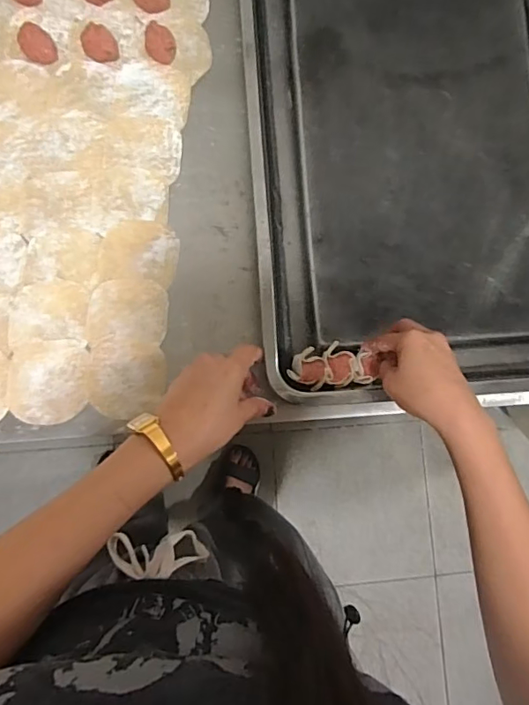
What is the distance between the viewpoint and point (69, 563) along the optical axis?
32.3 cm

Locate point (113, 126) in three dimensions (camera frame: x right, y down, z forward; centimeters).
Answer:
(-15.6, -23.5, 52.4)

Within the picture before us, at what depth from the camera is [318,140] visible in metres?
0.541

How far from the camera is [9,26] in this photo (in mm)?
523

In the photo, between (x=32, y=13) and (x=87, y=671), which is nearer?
(x=87, y=671)

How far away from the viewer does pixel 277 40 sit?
21.47 inches

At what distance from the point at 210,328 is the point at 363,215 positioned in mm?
204

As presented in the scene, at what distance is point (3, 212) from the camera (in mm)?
506

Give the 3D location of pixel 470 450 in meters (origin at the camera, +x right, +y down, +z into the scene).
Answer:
(0.151, 0.071, 0.364)

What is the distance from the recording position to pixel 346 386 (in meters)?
0.494

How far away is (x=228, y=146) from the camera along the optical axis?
20.99 inches

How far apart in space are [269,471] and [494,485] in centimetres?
94.7

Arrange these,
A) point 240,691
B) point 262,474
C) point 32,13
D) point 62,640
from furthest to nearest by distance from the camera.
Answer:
point 262,474, point 32,13, point 62,640, point 240,691

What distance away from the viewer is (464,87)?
1.842ft

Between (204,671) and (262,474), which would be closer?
(204,671)

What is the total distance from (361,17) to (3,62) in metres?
0.383

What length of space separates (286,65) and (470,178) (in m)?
0.235

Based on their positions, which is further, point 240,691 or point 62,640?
point 62,640

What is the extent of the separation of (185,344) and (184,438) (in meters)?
0.157

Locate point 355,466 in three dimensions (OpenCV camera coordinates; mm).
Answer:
(238, 291, 1296)

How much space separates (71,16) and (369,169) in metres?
0.354

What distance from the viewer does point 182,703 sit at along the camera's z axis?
19.8 cm

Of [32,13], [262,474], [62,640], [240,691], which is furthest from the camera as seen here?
[262,474]
